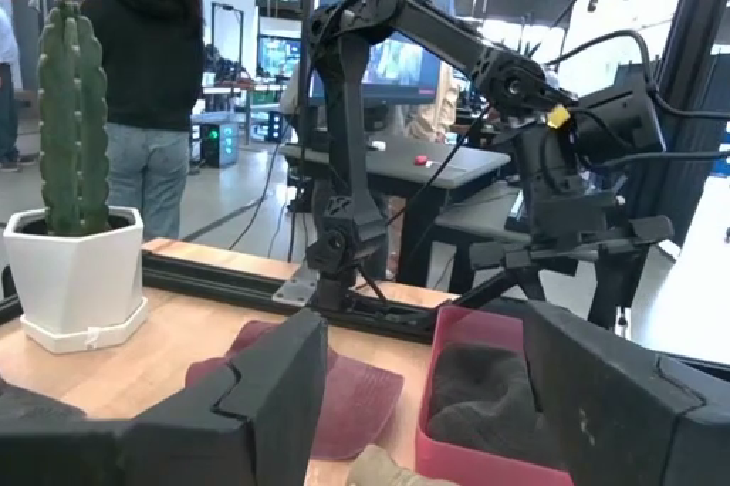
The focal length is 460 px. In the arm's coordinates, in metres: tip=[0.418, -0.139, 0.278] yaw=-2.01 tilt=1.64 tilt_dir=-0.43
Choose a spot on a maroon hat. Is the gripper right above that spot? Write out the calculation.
Maroon hat: pixel (364, 387)
Going straight down, the gripper lands: below the image
Gap right in the image ≈ 0.010 m
Gap up in the image ≈ 0.305 m
Image right, in the arm's axes = (cos(yaw), sin(yaw)) = (cos(-2.01), sin(-2.01)) = (-0.425, -0.905)
Image up, in the arm's axes = (-sin(yaw), cos(yaw)) = (0.905, -0.425)
Move = gap right × image right + gap up × image up = 0.010 × (-0.425, -0.905) + 0.305 × (0.905, -0.425) = (0.272, -0.139) m
Goal = tip + move = (0.418, -0.139) + (0.272, -0.139) = (0.690, -0.278) m
Distance to move = √(0.272² + (-0.139)²) = 0.305 m
Lined up (within 0.02 m)? 0.305 ≥ 0.02, so no
